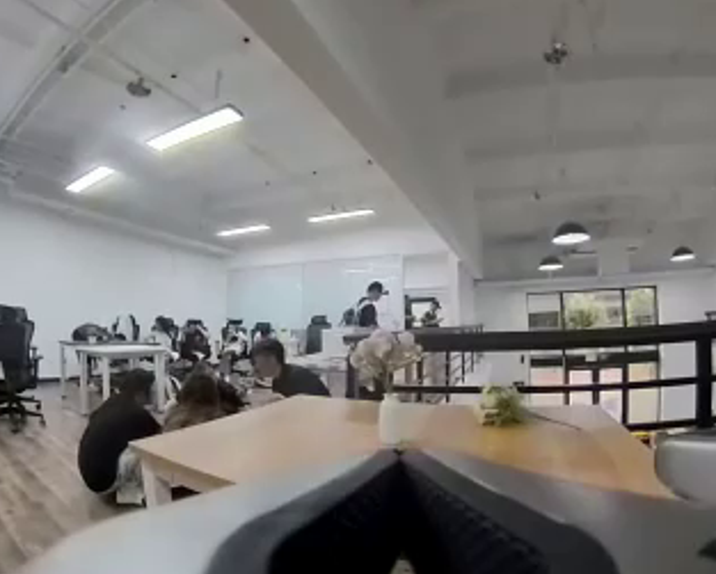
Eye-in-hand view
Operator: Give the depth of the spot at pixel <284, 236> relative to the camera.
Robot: 6.04 m.
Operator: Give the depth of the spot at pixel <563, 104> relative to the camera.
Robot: 3.21 m.
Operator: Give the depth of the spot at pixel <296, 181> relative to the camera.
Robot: 5.47 m.
